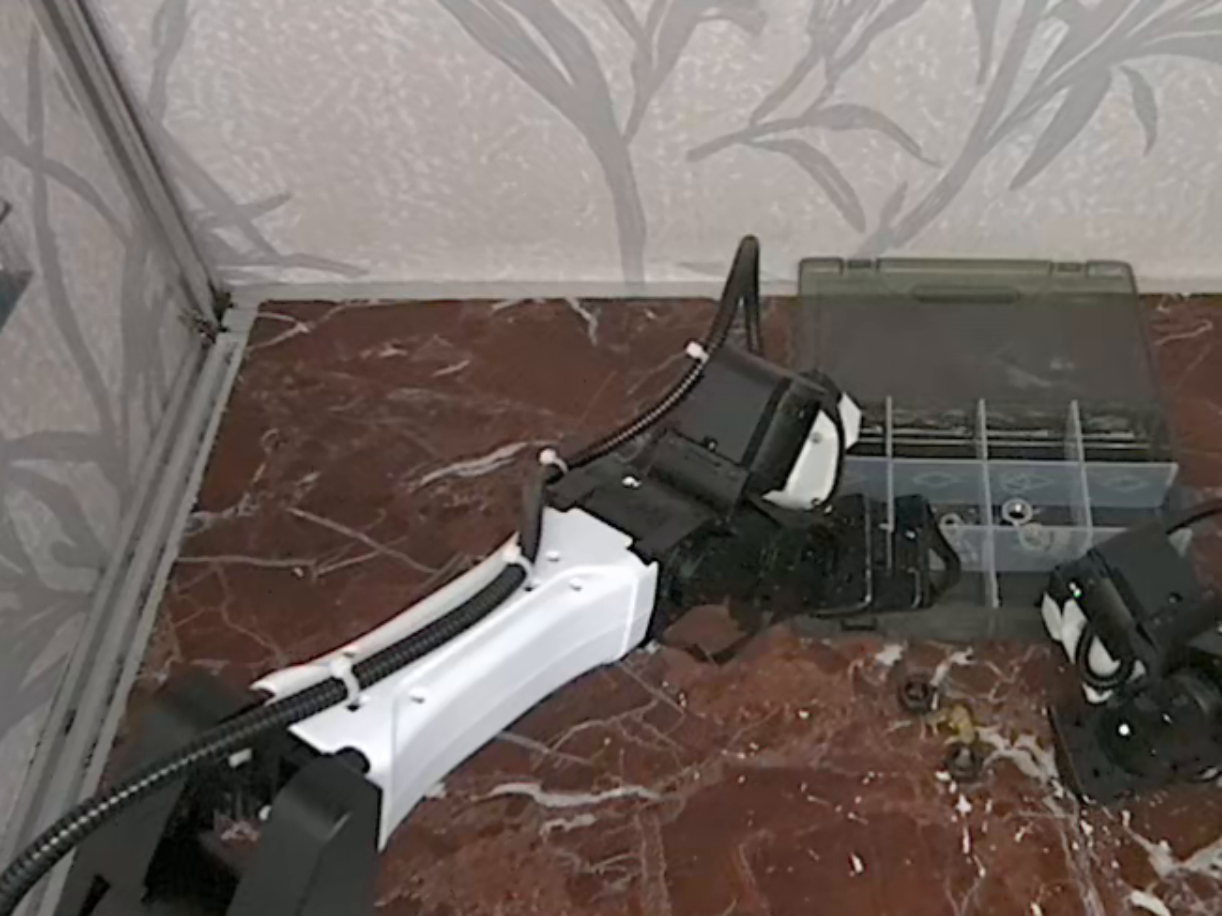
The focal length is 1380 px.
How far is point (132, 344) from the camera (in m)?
1.173
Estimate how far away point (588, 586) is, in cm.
59.0
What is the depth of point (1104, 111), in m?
1.148
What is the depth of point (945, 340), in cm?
124.7
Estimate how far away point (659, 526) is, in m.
0.633
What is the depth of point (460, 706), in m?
0.531
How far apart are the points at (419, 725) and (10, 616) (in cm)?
65.6
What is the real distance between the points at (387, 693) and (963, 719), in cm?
54.2
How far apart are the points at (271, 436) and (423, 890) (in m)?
0.427
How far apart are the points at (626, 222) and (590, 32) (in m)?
0.196
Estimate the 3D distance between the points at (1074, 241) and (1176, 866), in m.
0.564
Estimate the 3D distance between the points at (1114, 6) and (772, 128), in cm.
29.1
